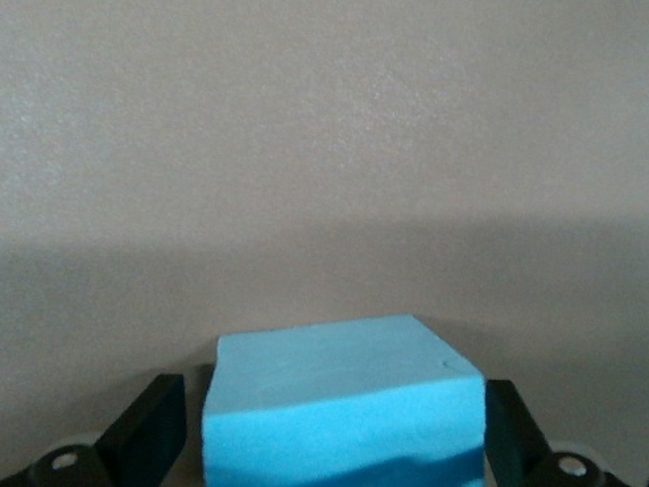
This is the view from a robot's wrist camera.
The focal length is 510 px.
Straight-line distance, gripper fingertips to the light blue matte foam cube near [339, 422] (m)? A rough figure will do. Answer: 0.05
